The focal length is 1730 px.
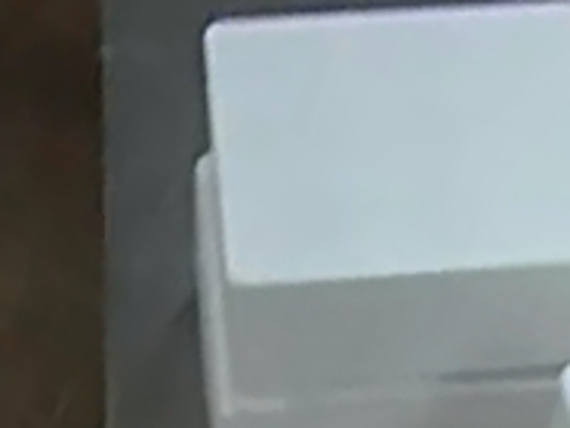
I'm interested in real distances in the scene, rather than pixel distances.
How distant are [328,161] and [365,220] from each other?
44mm

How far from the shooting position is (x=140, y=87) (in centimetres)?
116.2

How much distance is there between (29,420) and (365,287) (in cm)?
148.0

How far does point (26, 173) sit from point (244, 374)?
62.91 inches

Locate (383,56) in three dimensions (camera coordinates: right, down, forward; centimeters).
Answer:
(5.1, -8.1, 89.1)

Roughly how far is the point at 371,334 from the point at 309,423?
5.8 centimetres

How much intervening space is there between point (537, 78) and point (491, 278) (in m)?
0.149

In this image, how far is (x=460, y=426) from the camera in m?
0.804

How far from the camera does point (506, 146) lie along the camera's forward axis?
827mm

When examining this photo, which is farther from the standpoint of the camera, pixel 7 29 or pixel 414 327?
pixel 7 29

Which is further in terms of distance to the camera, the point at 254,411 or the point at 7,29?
the point at 7,29

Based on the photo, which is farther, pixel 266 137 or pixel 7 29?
pixel 7 29

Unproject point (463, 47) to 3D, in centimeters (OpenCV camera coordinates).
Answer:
(9.3, -8.6, 89.6)

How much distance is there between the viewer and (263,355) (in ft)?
2.529

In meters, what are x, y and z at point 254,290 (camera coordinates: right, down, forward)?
(-0.013, 0.032, 0.740)

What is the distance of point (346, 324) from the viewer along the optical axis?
2.510 feet

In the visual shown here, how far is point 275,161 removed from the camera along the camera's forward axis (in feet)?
2.632

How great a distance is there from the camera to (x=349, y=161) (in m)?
0.809

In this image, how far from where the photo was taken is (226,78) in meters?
0.859

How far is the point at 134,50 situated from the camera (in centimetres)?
121.6

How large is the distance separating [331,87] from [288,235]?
12.6 centimetres
